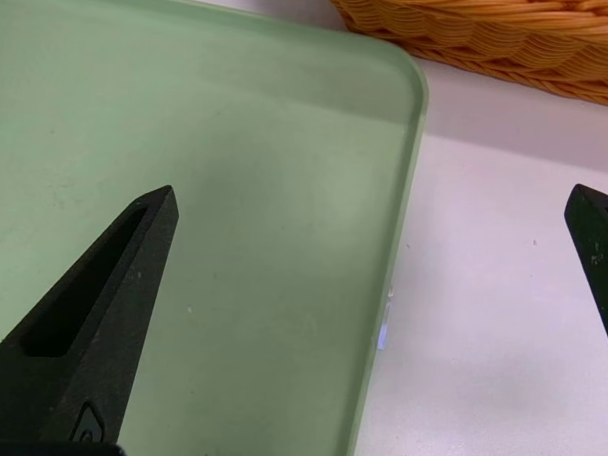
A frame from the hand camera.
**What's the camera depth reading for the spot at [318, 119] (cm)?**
26.8 centimeters

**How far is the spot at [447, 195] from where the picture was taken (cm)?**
25.4 centimeters

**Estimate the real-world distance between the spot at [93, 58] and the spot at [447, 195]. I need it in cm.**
20.7 centimeters

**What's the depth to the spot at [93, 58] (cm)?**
28.6 centimeters

